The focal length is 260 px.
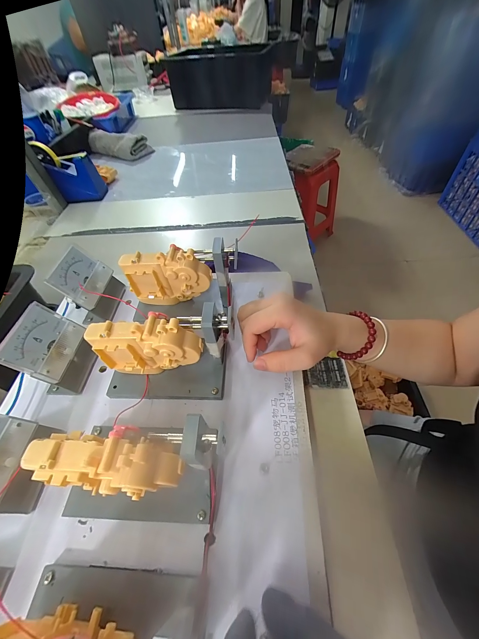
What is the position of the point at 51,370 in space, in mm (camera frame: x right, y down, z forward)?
(-183, 50, 248)

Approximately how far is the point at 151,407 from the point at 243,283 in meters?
0.20

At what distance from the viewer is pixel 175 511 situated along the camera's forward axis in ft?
0.67

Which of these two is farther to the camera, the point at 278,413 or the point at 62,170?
the point at 62,170

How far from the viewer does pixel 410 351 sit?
0.992 feet

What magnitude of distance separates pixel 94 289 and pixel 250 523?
293mm

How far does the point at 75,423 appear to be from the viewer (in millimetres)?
259

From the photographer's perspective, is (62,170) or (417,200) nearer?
(62,170)

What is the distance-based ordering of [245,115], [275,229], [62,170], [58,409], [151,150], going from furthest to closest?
[245,115] → [151,150] → [62,170] → [275,229] → [58,409]

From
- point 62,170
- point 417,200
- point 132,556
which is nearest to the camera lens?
point 132,556

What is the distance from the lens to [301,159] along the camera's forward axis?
141.8 cm

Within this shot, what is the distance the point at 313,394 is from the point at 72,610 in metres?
0.28

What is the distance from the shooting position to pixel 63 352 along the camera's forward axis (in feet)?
0.86

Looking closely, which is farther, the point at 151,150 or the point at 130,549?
the point at 151,150

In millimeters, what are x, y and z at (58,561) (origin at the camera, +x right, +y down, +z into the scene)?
(-137, 183, 194)

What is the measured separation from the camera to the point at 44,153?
0.62 m

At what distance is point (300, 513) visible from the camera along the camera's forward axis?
0.20 metres

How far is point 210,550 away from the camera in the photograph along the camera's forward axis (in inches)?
7.62

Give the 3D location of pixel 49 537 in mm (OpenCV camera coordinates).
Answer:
(-152, 174, 204)

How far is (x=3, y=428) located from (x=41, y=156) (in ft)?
2.31

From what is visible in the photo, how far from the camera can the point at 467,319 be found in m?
0.31

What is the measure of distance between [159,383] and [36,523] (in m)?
0.14

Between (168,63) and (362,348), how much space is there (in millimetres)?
1510
